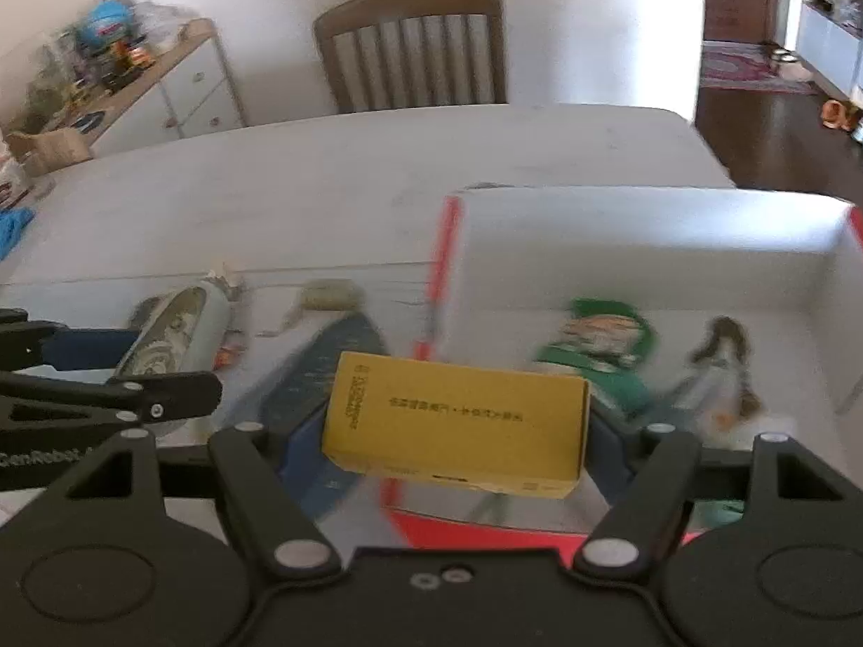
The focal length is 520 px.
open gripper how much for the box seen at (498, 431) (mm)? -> ~29 mm.
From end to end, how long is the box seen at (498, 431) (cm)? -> ~6.3 cm.
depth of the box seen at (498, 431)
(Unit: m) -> ~0.121 m.
